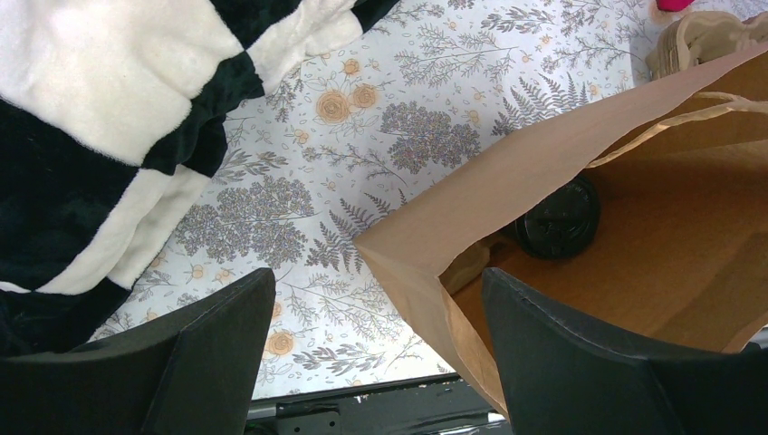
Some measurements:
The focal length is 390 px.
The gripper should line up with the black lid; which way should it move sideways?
right
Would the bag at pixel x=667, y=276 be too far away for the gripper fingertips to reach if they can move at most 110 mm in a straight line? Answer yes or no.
yes
